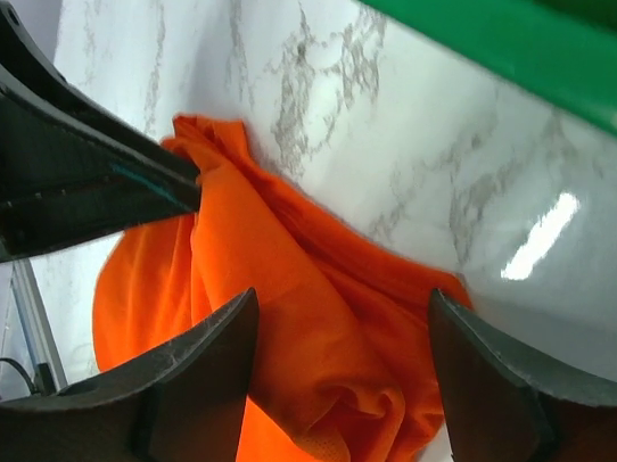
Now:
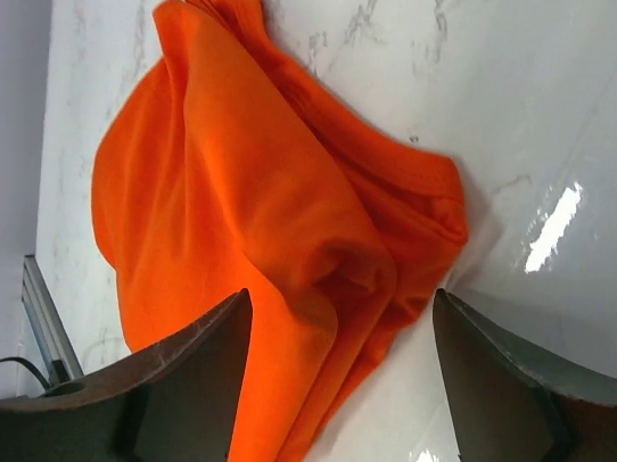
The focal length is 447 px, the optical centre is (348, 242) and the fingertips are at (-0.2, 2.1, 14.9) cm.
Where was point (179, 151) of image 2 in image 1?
[184, 276]
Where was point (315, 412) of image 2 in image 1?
out of view
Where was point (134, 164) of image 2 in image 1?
[137, 288]
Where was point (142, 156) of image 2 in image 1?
[145, 281]
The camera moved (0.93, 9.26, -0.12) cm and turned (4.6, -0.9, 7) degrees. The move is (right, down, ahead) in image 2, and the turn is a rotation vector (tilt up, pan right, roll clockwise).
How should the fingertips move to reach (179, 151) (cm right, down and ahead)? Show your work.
Match in image 1: (184, 276)
Lens distortion: small
Without the rotation = (184, 276) rotated by (-4.6, 0.9, -7) degrees = (198, 332)
Shift in y = 332 - 151 = 181 px
Pixels from centre = 332 - 242 = 90 px
Depth = (focal length · move down - pixels from centre · move ahead) / shift = (447 · 9.26 - 90 · (-0.12)) / 181 = (4139.22 - (-10.8)) / 181 = 4150.02 / 181 = 22.9 cm
Right of the camera = (x - centre x) · depth / focal length = (179 - 348) · 22.9 / 447 = -8.7 cm
Down from the camera = (y - centre y) · depth / focal length = (151 - 242) · 22.9 / 447 = -4.7 cm
From the fingertips = (right, down, depth) - fingertips = (-8.7, -4.7, 22.9) - (-0.2, 2.1, 14.9) = (-8.5, -6.8, 8.0) cm
Between the fingers? no
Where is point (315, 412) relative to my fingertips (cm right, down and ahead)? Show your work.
Match in image 1: out of view, so can't triangulate
Depth ≈ 17.5 cm
Right of the camera = (x - centre x) · depth / focal length = (315 - 348) · 17.5 / 447 = -1.3 cm
Down from the camera = (y - centre y) · depth / focal length = (412 - 242) · 17.5 / 447 = 6.7 cm
From the fingertips = (right, down, depth) - fingertips = (-1.3, 6.7, 17.5) - (-0.2, 2.1, 14.9) = (-1.1, 4.6, 2.6) cm
Between the fingers? no
